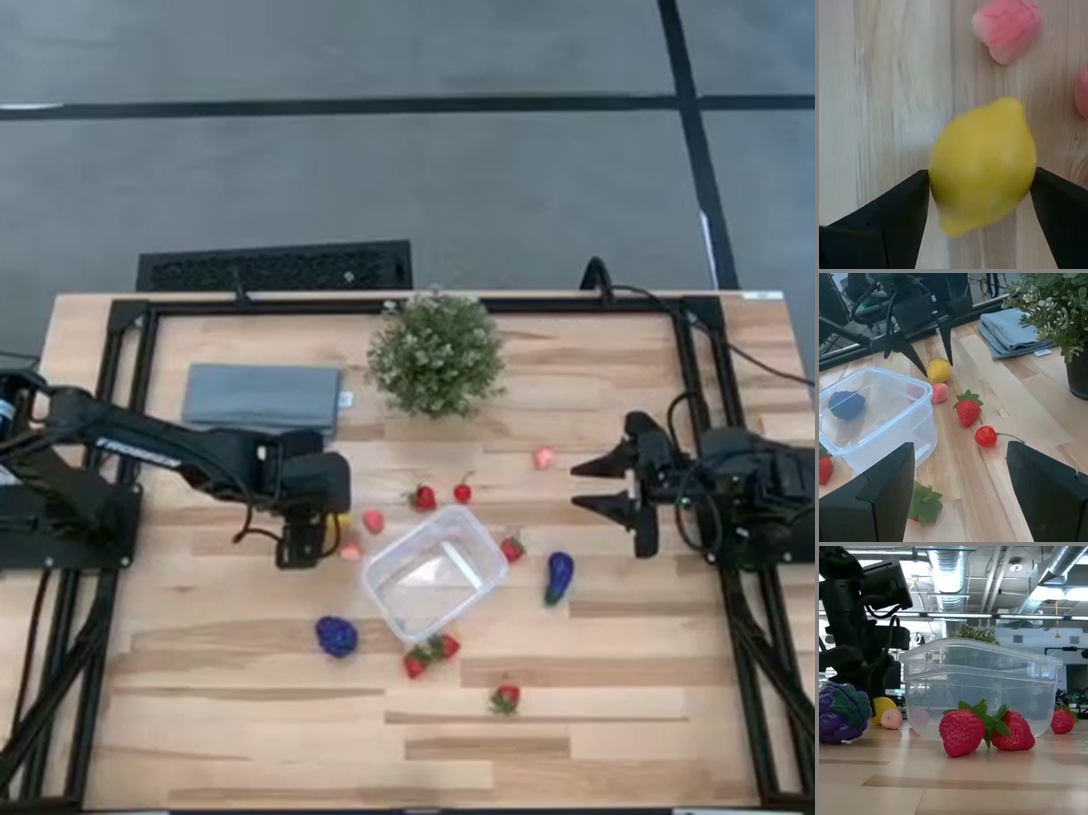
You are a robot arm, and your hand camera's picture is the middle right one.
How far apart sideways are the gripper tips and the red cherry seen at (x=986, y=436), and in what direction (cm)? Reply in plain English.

Relative to the jaws, the side-to-side position of the red cherry seen at (x=986, y=436) is 4.3 cm right.

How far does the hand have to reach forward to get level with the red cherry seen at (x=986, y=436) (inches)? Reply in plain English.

For the fingertips to be even with the red cherry seen at (x=986, y=436), the arm must advance 5.9 in.

